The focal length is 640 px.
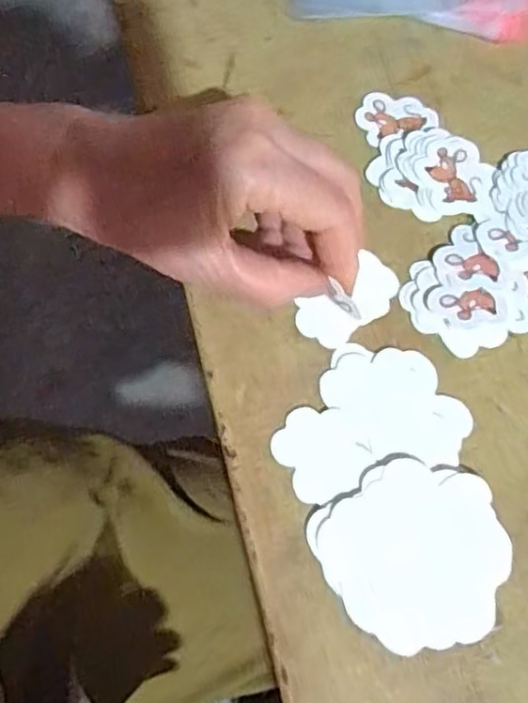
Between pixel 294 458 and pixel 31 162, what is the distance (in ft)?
0.541

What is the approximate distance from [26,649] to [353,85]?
0.345m

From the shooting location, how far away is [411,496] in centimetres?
26.7

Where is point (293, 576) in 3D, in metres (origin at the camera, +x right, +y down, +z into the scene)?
(0.011, 0.082, 0.266)

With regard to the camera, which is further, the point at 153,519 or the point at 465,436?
the point at 153,519

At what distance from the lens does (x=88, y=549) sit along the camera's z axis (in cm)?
38.3

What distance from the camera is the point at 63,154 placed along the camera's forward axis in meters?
0.252

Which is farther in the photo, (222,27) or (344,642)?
(222,27)

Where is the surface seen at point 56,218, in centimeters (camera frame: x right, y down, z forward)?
(-8.5, -5.6, 25.9)

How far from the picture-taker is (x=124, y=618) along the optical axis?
383 mm

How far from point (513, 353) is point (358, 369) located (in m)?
0.068

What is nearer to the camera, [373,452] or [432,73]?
[373,452]

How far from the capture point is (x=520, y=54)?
328mm

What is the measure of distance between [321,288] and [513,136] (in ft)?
0.449

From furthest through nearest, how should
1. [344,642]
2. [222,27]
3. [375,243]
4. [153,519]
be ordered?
1. [153,519]
2. [222,27]
3. [375,243]
4. [344,642]

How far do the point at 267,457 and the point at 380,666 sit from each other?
0.082 metres

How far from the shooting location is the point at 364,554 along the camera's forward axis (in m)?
0.262

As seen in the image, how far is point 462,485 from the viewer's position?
0.880 ft

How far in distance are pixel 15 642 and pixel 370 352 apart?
245mm

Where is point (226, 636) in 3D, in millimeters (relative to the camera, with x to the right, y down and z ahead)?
(-20, 151, 391)

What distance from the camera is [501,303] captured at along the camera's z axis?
285 mm

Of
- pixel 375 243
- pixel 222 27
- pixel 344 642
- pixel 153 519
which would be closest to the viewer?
pixel 344 642

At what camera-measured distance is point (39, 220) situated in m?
0.262
